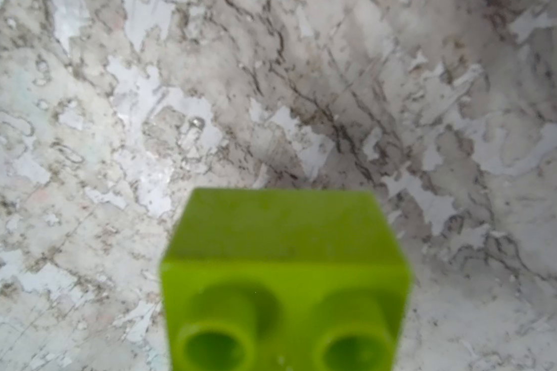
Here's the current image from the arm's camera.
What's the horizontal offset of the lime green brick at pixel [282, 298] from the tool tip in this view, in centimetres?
My estimate is 0.2 cm to the right.
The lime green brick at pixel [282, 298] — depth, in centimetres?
5.5 cm or so.
